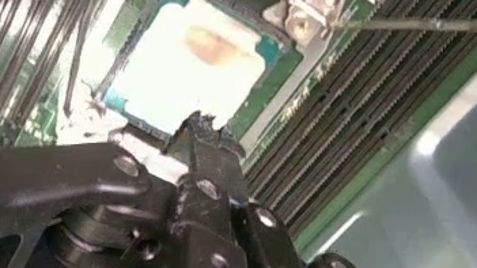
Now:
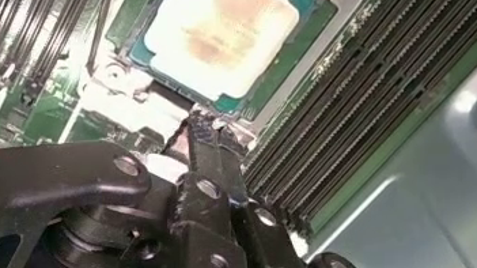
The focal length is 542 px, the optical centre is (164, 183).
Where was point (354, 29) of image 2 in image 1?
[319, 74]
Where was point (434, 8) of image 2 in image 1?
[396, 56]
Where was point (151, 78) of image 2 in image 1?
[125, 120]
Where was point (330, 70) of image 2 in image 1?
[298, 112]
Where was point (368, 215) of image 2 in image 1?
[337, 248]
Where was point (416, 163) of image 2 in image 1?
[382, 201]
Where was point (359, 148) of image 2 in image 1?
[328, 185]
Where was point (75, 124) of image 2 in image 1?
hidden
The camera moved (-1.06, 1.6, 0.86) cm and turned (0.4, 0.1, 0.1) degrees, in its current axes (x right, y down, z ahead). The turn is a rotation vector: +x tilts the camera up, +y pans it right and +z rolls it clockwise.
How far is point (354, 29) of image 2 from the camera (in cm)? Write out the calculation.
Match in image 1: (319, 74)
Lens distortion: small
With the camera's turn undone = (319, 74) rotated by (-0.4, -0.1, -0.1) degrees = (318, 78)
Shift in y = 78 - 29 = 49 px
Pixels from centre = 78 - 183 = -105 px
Depth = (focal length * move down - pixels from centre * move ahead) / shift = (542 * 1.6 - (-105) * 0.86) / 49 = (867.2 - (-90.3)) / 49 = 957.5 / 49 = 19.5 cm
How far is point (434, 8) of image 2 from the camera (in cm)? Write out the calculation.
Match in image 1: (396, 56)
Lens distortion: small
With the camera's turn undone = (396, 56) rotated by (-0.4, -0.1, -0.1) degrees = (394, 60)
Shift in y = 60 - 8 = 52 px
Pixels from centre = 60 - 183 = -123 px
Depth = (focal length * move down - pixels from centre * move ahead) / shift = (542 * 1.6 - (-123) * 0.86) / 52 = (867.2 - (-105.78)) / 52 = 972.98 / 52 = 18.7 cm
